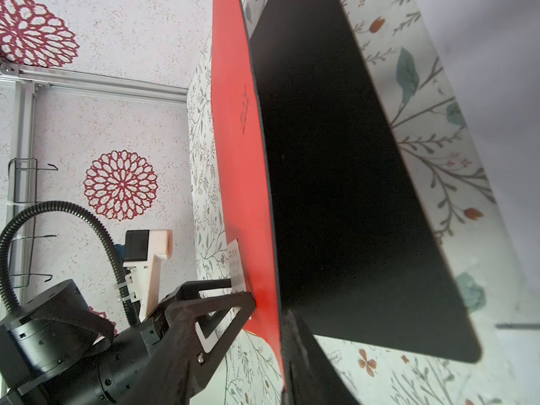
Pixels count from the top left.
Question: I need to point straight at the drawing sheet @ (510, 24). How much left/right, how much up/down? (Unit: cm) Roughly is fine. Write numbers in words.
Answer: Eleven centimetres right; ten centimetres up

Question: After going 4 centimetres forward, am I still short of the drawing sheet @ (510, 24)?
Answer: Yep

